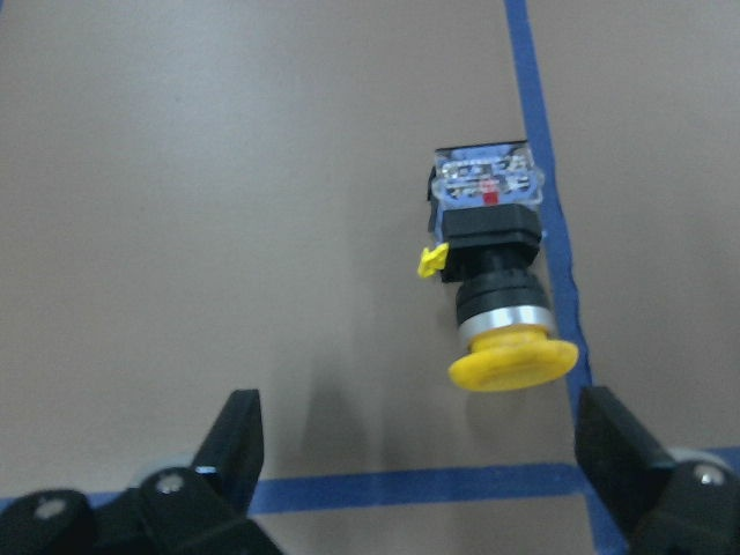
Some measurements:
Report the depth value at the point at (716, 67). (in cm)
About 23.3 cm from the camera.
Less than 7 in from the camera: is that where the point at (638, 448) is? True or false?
true
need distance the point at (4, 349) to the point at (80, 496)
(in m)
That's roughly 0.127 m.
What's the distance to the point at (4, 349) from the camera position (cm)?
Roughly 19.5 cm.
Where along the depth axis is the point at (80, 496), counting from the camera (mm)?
99 mm, roughly.
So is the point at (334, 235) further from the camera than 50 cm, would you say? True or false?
false
